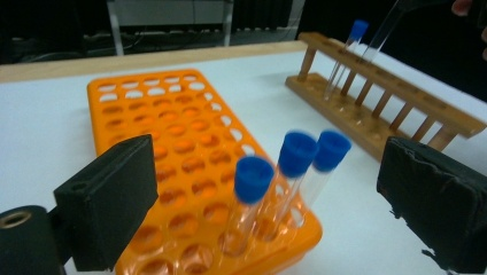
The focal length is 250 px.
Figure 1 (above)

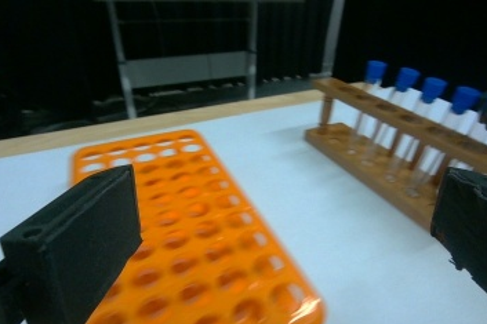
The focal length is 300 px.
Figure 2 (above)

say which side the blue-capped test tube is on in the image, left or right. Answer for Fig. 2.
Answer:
Right
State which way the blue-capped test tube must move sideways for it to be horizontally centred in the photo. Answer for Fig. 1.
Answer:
Left
